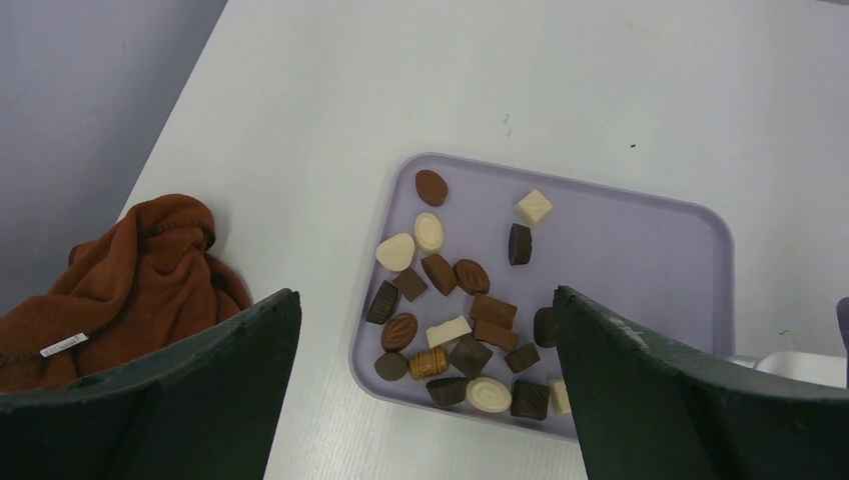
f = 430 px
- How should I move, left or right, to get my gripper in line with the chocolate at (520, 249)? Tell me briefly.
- My answer: right.
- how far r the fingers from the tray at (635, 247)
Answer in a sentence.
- Distance is 30.2 cm.
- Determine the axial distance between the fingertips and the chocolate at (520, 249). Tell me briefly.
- About 14.7 cm along the axis.
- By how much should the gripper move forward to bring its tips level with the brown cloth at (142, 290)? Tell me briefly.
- About 9.1 cm.
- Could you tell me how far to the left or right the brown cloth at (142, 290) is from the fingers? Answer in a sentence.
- That's 20.7 cm left.
